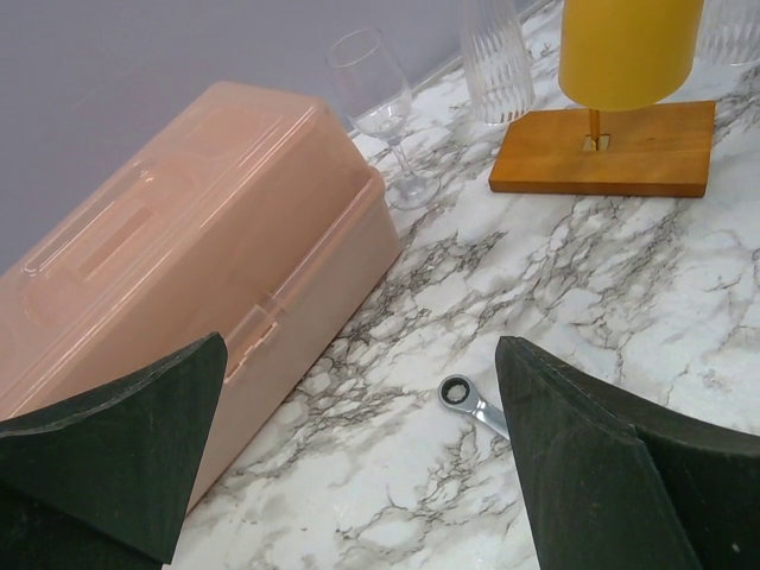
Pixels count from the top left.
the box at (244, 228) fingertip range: 0.262 meters
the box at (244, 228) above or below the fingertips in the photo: above
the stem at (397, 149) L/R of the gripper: right
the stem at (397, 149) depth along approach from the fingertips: 0.397 meters
